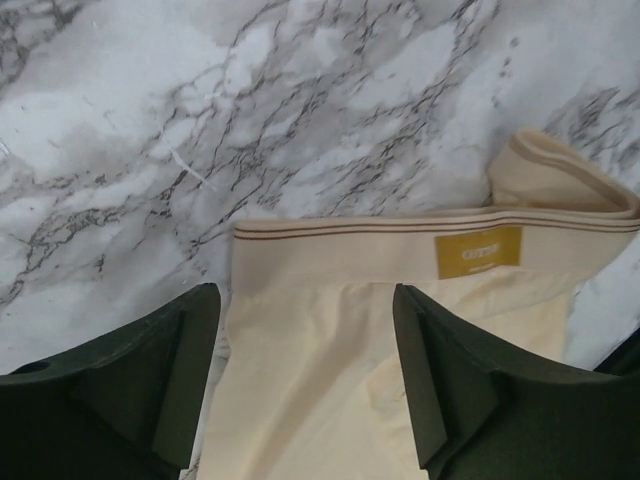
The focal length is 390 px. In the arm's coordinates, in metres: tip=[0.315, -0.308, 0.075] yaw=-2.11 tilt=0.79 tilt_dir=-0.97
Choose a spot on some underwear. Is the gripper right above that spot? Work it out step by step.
Underwear: at (310, 402)
Where the gripper would land: (270, 267)
Gap right in the picture ≈ 0.024 m
Gap up in the picture ≈ -0.085 m
Picture right, in the arm's axes = (cos(yaw), sin(yaw)) = (cos(-2.11), sin(-2.11)) = (-0.513, -0.858)
Picture up, in the arm's axes = (-sin(yaw), cos(yaw)) = (0.858, -0.513)
Move = gap right × picture right + gap up × picture up = 0.024 × (-0.513, -0.858) + (-0.085) × (0.858, -0.513) = (-0.085, 0.023) m
New position = tip + move = (0.315, -0.308) + (-0.085, 0.023) = (0.230, -0.285) m
Distance to move = √((-0.085)² + 0.023²) = 0.088 m
Lined up (within 0.02 m)? 0.088 ≥ 0.02, so no
